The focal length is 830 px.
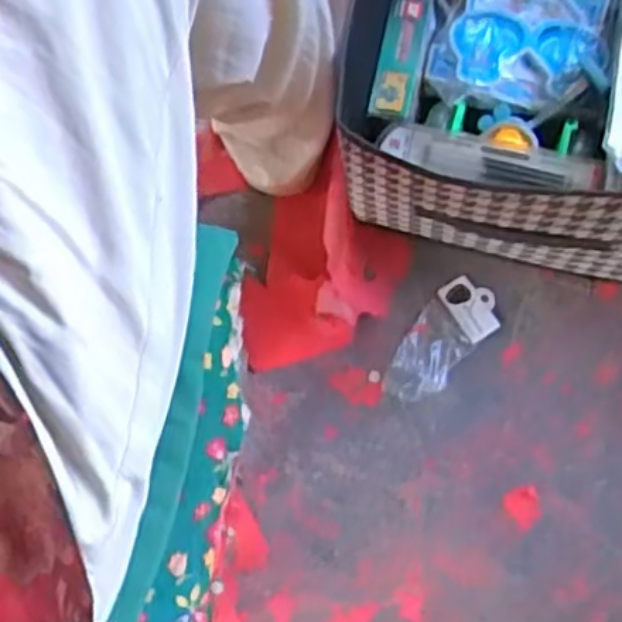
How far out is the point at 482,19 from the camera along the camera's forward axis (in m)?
0.747

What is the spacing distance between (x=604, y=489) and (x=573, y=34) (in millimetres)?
405

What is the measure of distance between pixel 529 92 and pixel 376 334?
25.6 centimetres

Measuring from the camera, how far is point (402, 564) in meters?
0.709

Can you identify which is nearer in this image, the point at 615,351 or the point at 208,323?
the point at 208,323

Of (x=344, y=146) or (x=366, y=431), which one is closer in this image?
(x=344, y=146)

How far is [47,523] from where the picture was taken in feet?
0.984

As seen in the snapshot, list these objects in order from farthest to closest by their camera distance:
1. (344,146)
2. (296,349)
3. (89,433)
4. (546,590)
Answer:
(296,349) > (546,590) > (344,146) > (89,433)

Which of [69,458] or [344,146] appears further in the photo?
[344,146]

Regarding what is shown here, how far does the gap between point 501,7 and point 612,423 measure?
0.387 metres

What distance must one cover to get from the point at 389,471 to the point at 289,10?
40.1 centimetres

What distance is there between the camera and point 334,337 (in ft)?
2.482

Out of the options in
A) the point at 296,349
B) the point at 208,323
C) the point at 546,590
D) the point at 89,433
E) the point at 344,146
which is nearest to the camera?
the point at 89,433

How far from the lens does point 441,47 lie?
734 millimetres

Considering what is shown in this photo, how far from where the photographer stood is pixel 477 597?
69.3 cm

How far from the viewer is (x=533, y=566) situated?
69.0 centimetres

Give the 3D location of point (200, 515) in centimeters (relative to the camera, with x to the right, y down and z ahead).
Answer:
(-6.3, 11.6, 46.8)

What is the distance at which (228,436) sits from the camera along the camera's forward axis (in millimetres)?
479

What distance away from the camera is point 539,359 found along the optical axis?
73.8cm

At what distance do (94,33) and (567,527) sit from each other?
0.554 meters

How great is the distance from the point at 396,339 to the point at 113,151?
0.434 metres

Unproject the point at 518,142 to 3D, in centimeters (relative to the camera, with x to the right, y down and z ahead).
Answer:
(17.5, -14.3, 69.5)

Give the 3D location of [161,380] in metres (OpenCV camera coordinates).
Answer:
(-0.068, 0.032, 0.381)
